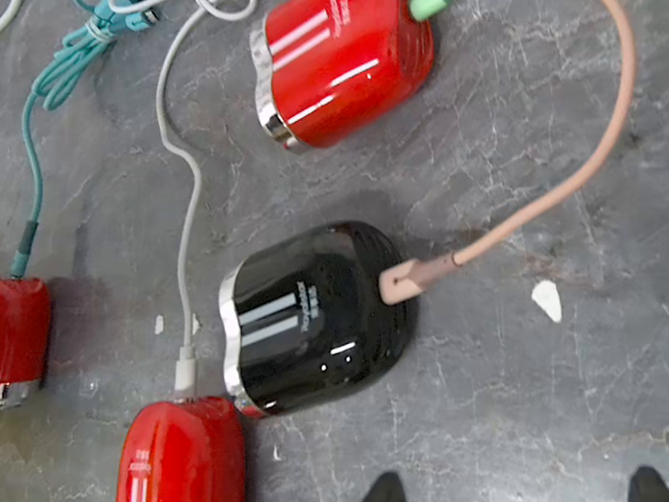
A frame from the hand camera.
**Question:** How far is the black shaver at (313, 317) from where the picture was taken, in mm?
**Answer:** It's 190 mm away.

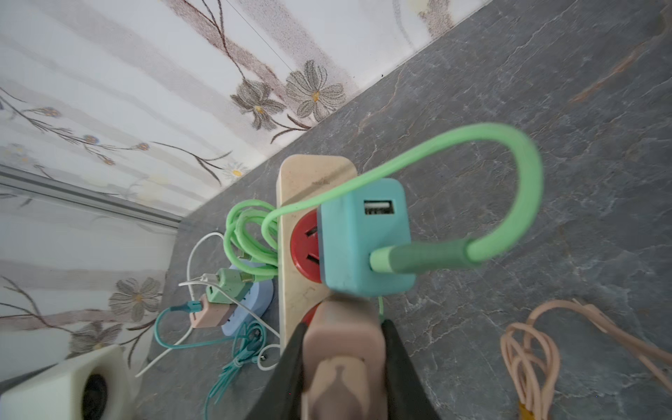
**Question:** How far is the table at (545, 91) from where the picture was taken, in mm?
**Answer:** It's 227 mm away.

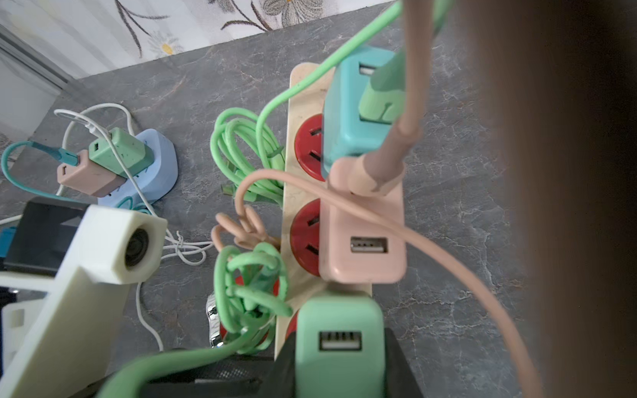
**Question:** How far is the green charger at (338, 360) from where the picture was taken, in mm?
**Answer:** It's 68 mm away.

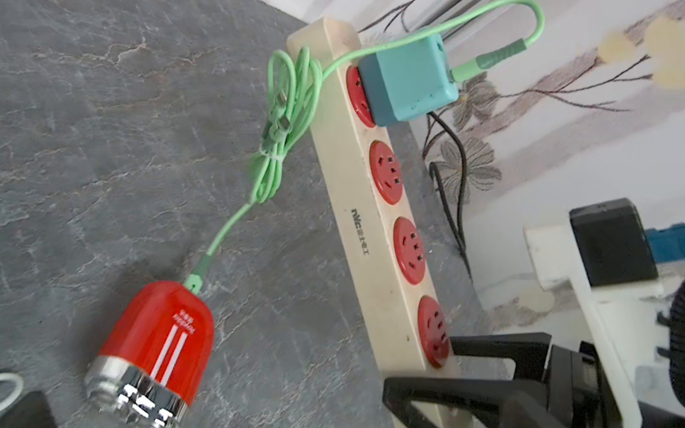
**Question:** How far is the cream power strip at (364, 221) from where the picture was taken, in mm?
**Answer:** It's 242 mm away.

